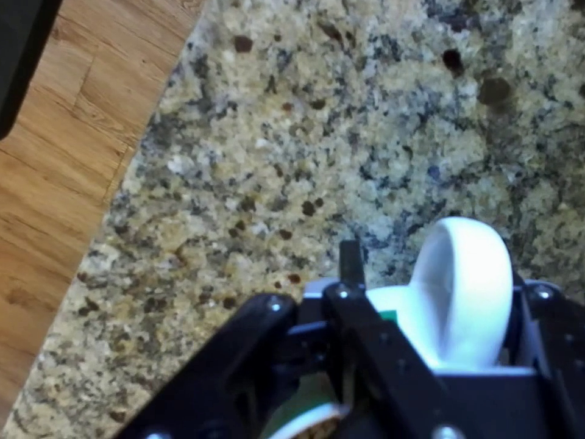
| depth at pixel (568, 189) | 0.18m |
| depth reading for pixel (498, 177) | 0.18m |
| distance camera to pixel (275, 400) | 0.12m |
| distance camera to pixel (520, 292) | 0.12m |
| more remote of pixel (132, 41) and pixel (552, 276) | pixel (132, 41) |
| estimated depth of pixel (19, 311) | 1.41m |
